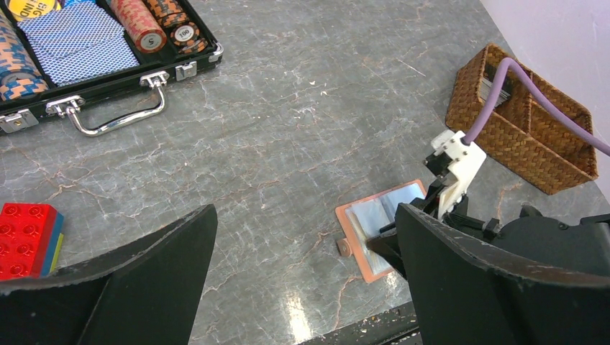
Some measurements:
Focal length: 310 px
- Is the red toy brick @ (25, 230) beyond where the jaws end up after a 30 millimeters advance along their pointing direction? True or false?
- True
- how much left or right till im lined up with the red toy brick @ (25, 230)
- Compared with the fingertips, the red toy brick @ (25, 230) sits off to the side by 236 millimeters to the left.
